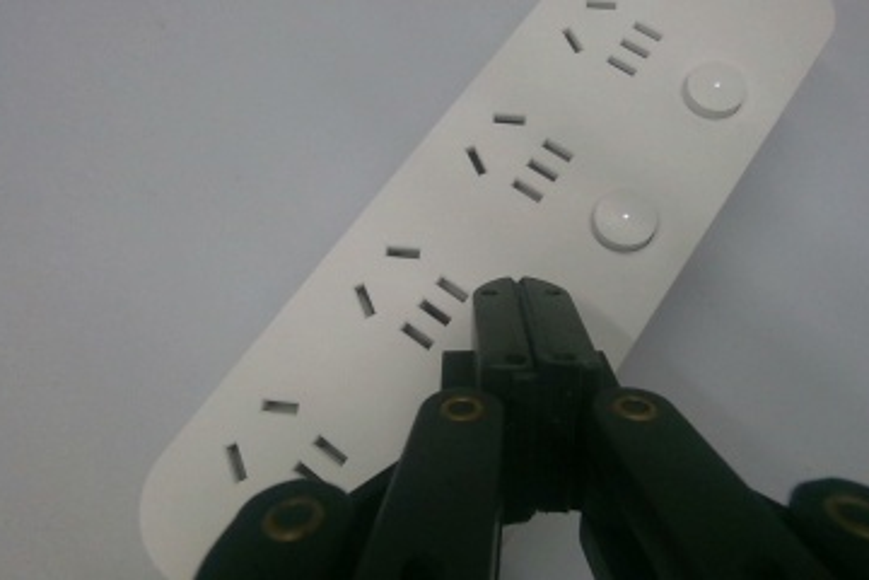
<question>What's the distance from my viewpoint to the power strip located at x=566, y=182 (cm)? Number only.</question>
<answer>11.8</answer>
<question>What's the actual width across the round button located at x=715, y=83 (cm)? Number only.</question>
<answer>1.4</answer>
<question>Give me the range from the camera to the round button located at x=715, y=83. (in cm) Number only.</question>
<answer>12.3</answer>
